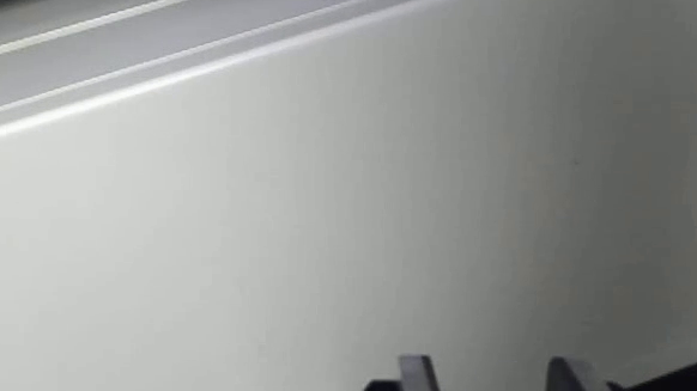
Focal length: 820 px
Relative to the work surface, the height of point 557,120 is 0 millimeters.
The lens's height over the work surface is 391 millimeters.
